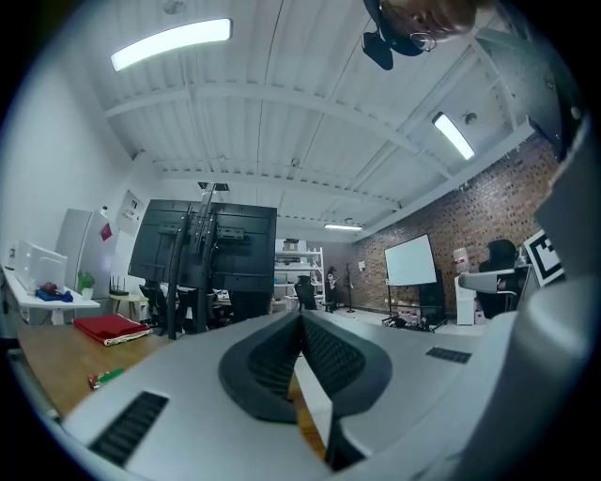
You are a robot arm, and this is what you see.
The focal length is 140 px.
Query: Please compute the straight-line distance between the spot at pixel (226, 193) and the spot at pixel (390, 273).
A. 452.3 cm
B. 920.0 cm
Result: A. 452.3 cm
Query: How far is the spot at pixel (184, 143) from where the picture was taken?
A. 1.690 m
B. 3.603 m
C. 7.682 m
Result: A. 1.690 m
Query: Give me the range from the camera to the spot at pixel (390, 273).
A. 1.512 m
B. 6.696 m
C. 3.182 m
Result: C. 3.182 m
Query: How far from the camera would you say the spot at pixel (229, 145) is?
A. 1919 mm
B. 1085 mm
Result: A. 1919 mm
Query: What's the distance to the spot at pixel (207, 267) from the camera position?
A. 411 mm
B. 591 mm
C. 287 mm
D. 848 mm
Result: D. 848 mm
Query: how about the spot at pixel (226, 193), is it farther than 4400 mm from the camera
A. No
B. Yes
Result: A. No
